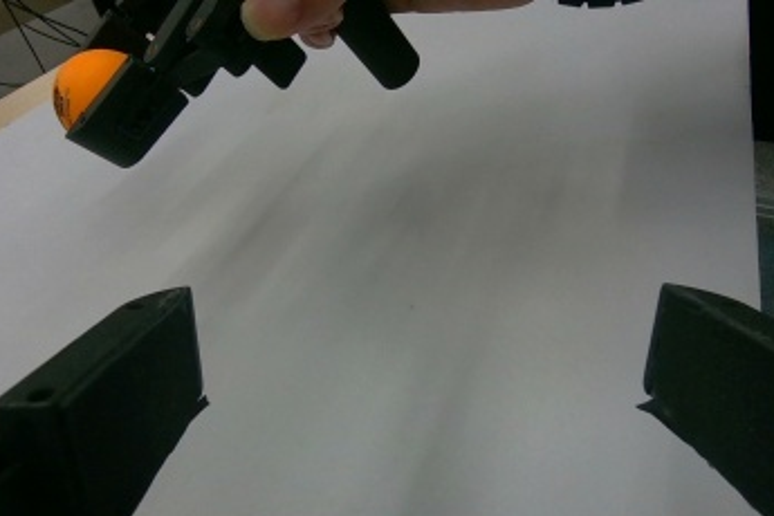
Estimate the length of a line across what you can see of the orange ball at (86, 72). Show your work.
Actual size ≈ 2.9 cm
Opposite edges: (56, 109), (104, 50)
Size in pixels = √((104 − 56)² + (109 − 50)²) = 76 px
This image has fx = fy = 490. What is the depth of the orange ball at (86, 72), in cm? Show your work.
Distance = focal length × actual size ÷ size in pixels = 490 × 2.9 ÷ 76 = 18.7 cm
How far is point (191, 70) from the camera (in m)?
0.169
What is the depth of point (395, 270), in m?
0.251
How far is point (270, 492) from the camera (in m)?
0.180
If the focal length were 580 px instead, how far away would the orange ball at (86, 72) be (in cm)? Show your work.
Distance = focal length × actual size ÷ size in pixels = 580 × 2.9 ÷ 76 = 22.1 cm
